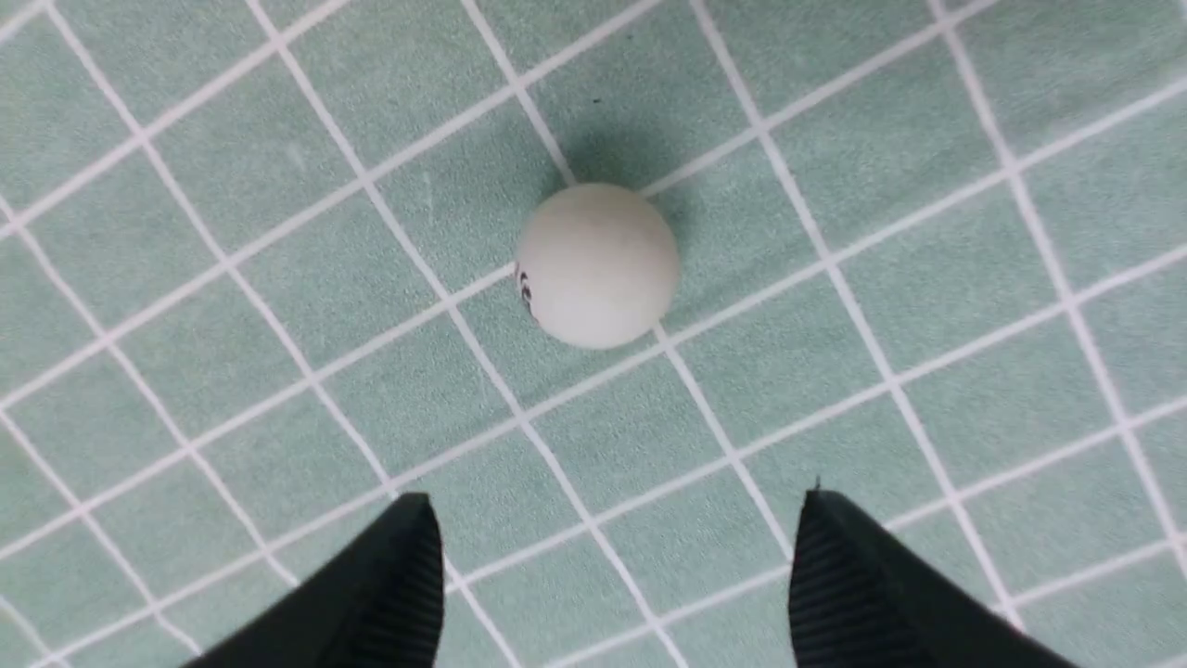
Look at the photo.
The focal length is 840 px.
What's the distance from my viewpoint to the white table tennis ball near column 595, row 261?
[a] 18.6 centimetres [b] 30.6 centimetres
[a]

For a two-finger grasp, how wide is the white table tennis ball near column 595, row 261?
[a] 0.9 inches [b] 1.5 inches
[b]

